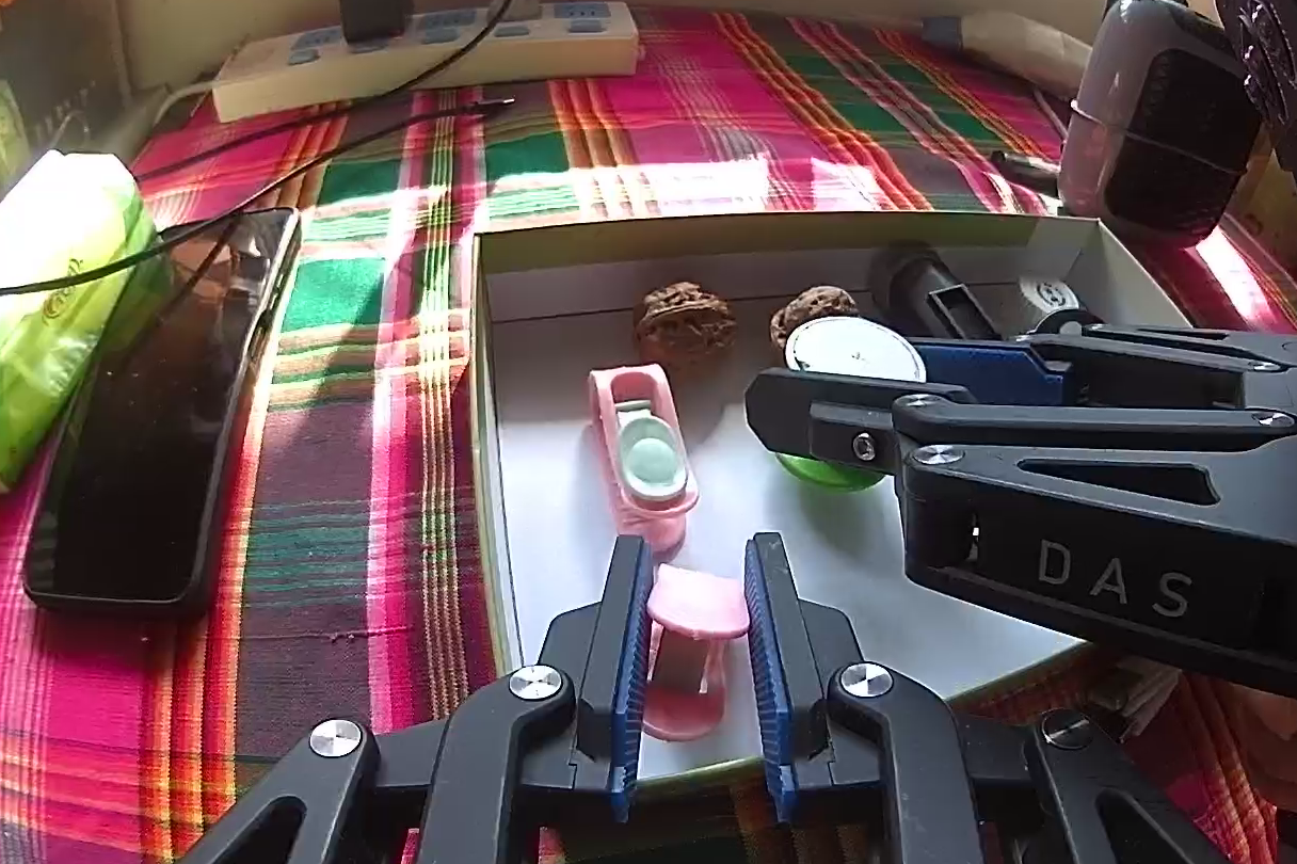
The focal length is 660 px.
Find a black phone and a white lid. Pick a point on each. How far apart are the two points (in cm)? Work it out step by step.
Black phone: at (202, 342), depth ≈ 16.8 cm
White lid: at (830, 342), depth ≈ 15.3 cm
Difference in the image plane ≈ 19.1 cm
Depth difference = 16.8 - 15.3 = 1.5 cm
Straight-line distance = sqrt(difference in the image plane^2 + depth difference^2) = sqrt(19.1^2 + 1.5^2) = 19.2 cm
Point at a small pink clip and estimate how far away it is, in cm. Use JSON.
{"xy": [699, 612], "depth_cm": 10.0}
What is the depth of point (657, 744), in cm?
12.1
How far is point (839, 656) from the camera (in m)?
0.085
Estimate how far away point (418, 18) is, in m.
0.329
